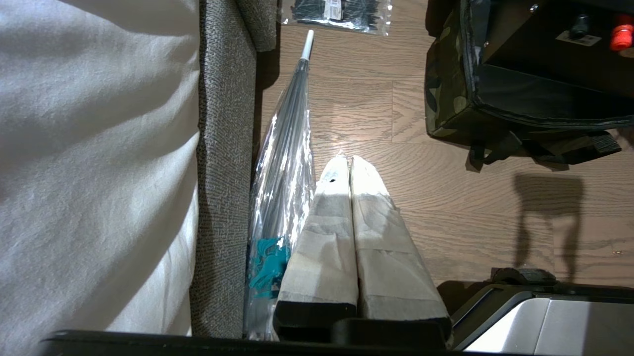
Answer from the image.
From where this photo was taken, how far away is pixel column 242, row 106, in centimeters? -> Approx. 45.6cm.
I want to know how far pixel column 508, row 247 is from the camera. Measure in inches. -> Approx. 24.0in.
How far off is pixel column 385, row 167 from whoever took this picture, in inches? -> Approx. 25.0in.
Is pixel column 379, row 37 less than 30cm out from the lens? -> No.
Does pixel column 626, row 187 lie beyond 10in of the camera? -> Yes.
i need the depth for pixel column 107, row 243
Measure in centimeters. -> Approx. 18.1cm.
